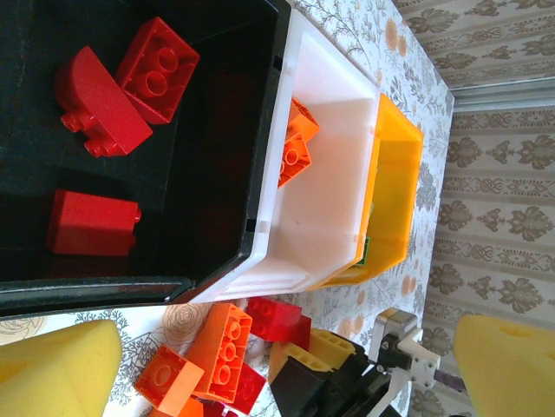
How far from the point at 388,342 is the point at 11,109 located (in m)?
0.272

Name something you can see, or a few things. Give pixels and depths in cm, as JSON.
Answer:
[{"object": "black container", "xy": [217, 174], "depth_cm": 19.4}, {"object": "white container", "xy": [329, 199], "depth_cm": 28.6}]

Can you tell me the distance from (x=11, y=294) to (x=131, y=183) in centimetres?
9.0

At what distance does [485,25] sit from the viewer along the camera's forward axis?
0.502 m

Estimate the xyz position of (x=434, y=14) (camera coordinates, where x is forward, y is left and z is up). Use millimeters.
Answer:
(491, -225, 285)

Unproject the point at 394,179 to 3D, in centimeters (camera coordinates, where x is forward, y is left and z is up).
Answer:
(37.6, -12.7, 3.3)

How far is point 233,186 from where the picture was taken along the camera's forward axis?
185 mm

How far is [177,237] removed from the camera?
211 millimetres

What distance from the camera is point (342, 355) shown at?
31.8 cm

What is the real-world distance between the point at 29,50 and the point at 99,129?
0.160ft

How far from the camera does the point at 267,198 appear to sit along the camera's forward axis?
0.187 m

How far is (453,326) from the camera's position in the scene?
0.718 m

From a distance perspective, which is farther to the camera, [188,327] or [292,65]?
[188,327]

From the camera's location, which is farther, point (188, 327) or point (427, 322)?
point (427, 322)

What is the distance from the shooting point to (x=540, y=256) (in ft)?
2.086

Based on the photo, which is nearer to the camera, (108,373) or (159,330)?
(108,373)

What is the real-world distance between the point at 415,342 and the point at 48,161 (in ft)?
0.867

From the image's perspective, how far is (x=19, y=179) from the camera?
0.163 metres
